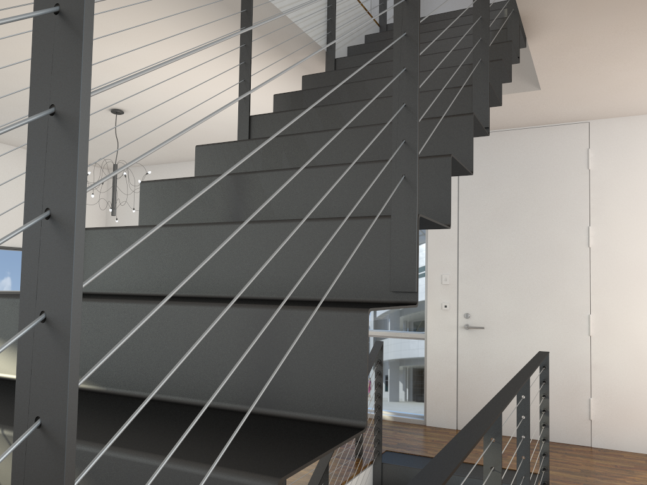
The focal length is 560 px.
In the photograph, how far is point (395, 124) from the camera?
104 centimetres

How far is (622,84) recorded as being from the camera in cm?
315

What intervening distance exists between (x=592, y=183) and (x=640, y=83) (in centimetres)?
82

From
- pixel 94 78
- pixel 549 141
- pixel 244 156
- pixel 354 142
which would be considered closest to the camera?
pixel 354 142

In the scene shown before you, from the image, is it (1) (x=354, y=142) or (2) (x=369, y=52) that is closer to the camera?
(1) (x=354, y=142)

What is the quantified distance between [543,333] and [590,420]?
0.64m

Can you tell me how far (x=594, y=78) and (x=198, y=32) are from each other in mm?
2126

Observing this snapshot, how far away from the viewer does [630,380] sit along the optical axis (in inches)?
143

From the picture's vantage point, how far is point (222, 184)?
4.99ft

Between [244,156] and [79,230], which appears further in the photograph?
[244,156]

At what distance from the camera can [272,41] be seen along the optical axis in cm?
269

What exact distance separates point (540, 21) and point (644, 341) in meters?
2.26

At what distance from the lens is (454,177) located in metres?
4.22

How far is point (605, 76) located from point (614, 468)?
2.24 m

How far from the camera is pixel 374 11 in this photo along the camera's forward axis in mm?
3604

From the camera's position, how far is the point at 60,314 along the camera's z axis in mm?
351

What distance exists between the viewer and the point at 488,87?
66.9 inches

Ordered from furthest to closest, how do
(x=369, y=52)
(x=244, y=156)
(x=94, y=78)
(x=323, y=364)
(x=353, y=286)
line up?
1. (x=94, y=78)
2. (x=369, y=52)
3. (x=244, y=156)
4. (x=353, y=286)
5. (x=323, y=364)

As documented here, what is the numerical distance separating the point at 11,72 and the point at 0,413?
2.93 meters

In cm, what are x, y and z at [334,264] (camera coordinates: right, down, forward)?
(2, 1, 109)

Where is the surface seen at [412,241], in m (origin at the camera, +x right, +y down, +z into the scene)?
(0.16, -0.03, 1.01)

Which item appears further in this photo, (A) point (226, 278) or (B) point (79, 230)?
(A) point (226, 278)

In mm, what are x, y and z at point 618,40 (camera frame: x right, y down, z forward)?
(1373, -1009, 2603)
